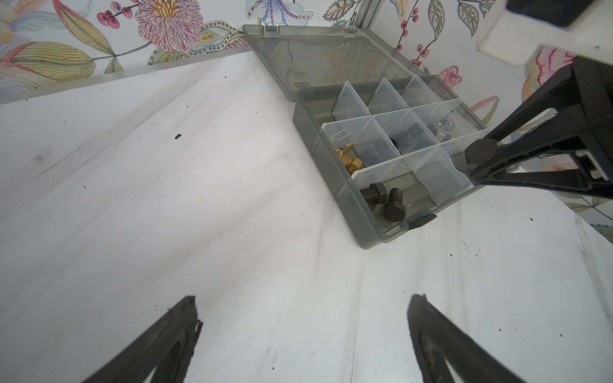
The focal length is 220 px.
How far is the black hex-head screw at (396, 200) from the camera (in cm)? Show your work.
Physical size ~ 4.1 cm
Edges: (392, 221), (399, 188)
Size in pixels = sqrt((399 - 392)**2 + (221 - 188)**2) = 34 px
Depth = focal length * physical size / size in pixels = 220 * 4.1 / 34 = 26.5 cm
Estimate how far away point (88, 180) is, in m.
0.200
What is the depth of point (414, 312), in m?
0.091
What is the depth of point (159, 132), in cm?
24.3
